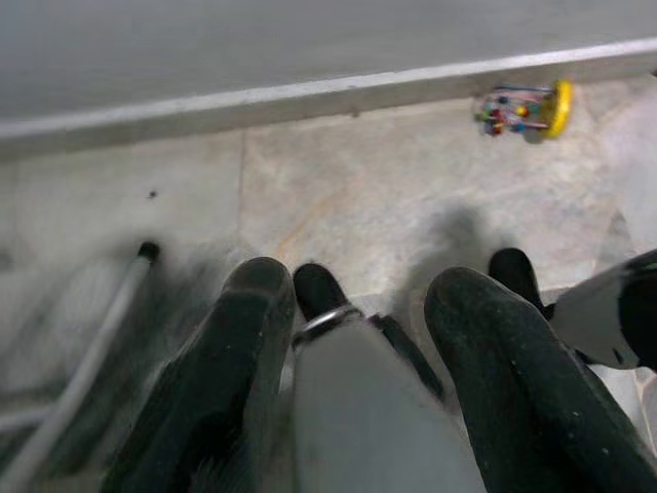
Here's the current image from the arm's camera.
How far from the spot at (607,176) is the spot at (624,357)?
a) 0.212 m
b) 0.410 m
b
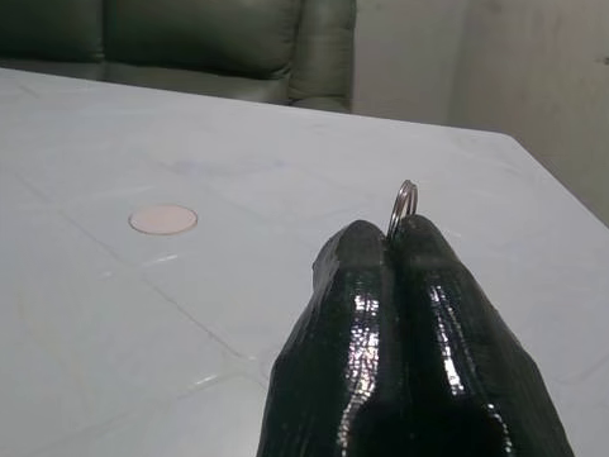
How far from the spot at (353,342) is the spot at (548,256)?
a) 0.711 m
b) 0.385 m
b
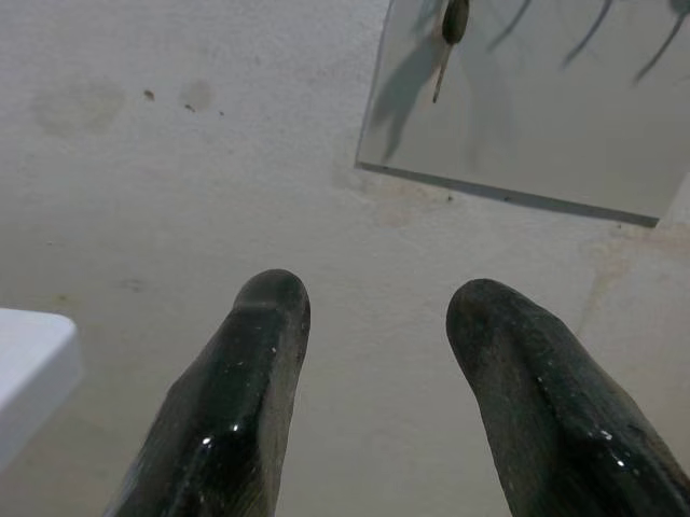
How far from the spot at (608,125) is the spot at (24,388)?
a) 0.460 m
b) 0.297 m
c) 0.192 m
a
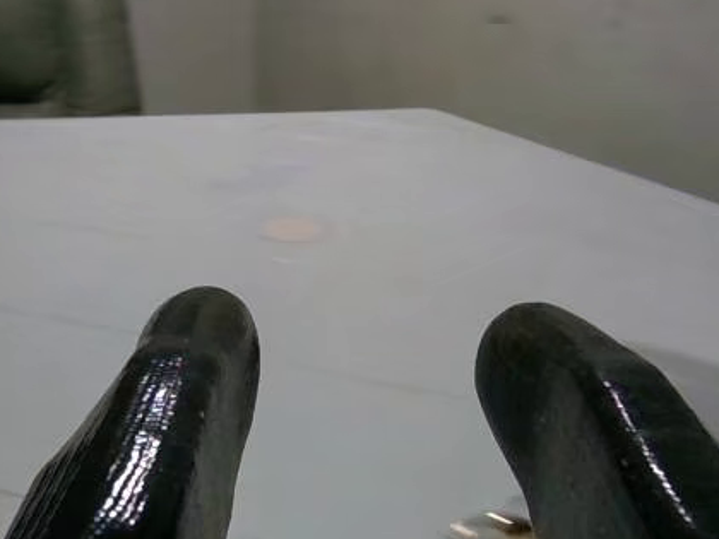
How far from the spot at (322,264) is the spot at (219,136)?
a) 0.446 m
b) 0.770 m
a
